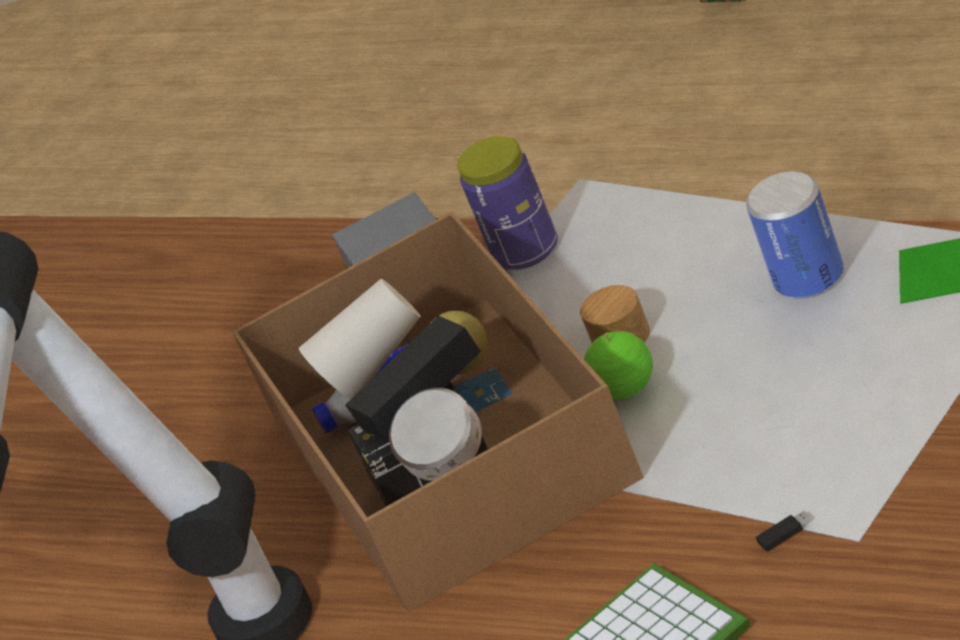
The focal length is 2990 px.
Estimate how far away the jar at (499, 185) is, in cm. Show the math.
True span ~ 14.3 cm
Opposite edges: (482, 140), (531, 265)
Apparent span = sqrt((531 - 482)**2 + (265 - 140)**2) = 134 px
Distance from the camera = focal length * true span / apparent span = 2990 * 14.3 / 134 = 319.1 cm
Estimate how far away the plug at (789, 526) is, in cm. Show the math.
True span ~ 5.3 cm
Opposite edges: (760, 545), (807, 515)
Apparent span = sqrt((807 - 760)**2 + (545 - 515)**2) = 56 px
Distance from the camera = focal length * true span / apparent span = 2990 * 5.3 / 56 = 283.0 cm
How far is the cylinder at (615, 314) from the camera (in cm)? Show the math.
True span ~ 6.5 cm
Opposite edges: (580, 314), (644, 314)
Apparent span = 644 - 580 = 64 px
Distance from the camera = focal length * true span / apparent span = 2990 * 6.5 / 64 = 303.7 cm
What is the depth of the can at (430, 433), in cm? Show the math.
True span ~ 8.5 cm
Opposite edges: (394, 453), (472, 410)
Apparent span = sqrt((472 - 394)**2 + (453 - 410)**2) = 89 px
Distance from the camera = focal length * true span / apparent span = 2990 * 8.5 / 89 = 285.6 cm
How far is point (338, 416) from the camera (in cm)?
304.5
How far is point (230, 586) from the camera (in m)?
2.815
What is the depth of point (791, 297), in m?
2.997
